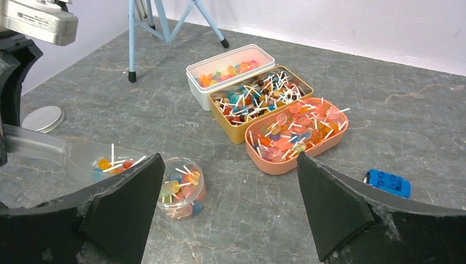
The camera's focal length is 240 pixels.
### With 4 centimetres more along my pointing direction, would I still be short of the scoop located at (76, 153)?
yes

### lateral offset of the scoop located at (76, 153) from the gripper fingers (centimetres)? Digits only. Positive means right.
-17.4

